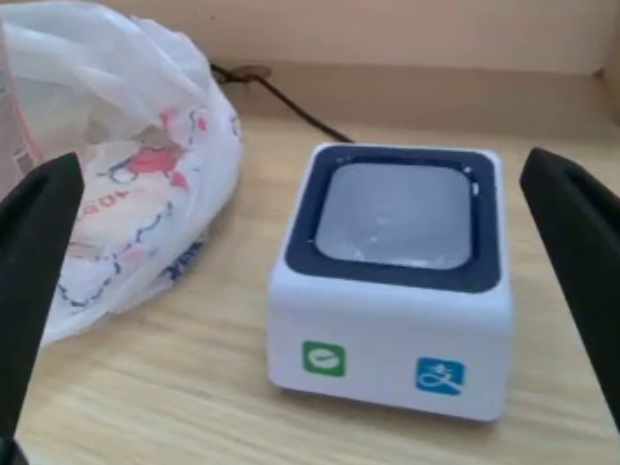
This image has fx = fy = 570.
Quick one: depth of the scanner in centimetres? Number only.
21
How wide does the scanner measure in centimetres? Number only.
9
